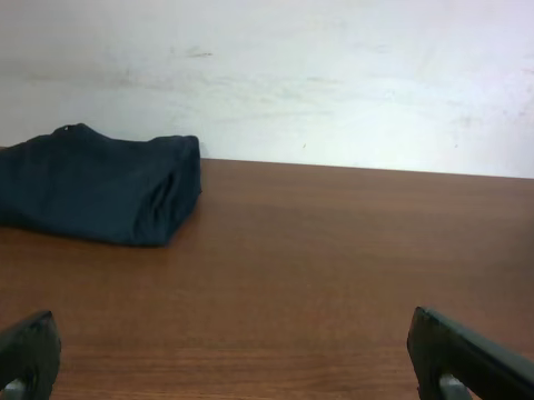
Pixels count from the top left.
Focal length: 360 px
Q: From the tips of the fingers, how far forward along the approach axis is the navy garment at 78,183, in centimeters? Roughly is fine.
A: 32 cm
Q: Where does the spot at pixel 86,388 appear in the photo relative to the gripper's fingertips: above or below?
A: Below
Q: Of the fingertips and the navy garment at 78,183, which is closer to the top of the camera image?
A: The navy garment at 78,183
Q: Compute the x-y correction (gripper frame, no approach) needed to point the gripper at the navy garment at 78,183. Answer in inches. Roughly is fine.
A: Left by 7 in / down by 4 in
